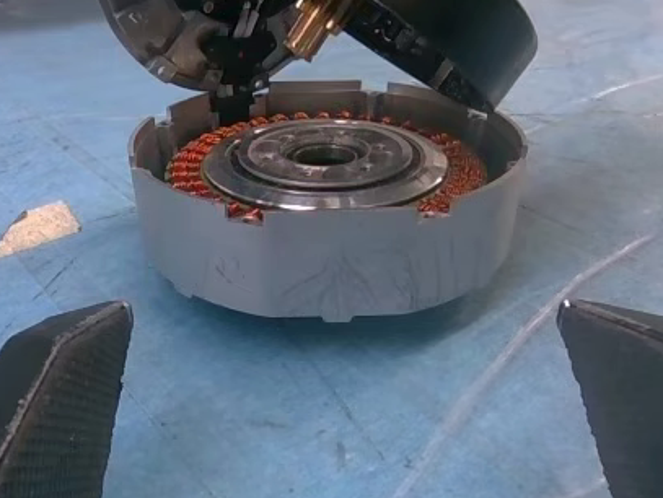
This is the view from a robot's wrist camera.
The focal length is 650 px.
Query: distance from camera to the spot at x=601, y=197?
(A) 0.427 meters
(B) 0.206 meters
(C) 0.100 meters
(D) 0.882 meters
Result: (B)
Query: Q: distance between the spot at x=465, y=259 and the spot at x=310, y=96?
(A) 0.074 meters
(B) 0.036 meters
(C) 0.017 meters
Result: (A)
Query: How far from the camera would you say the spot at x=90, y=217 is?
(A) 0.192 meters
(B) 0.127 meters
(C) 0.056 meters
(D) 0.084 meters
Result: (A)
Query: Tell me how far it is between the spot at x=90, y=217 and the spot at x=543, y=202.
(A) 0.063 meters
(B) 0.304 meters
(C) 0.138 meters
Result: (C)
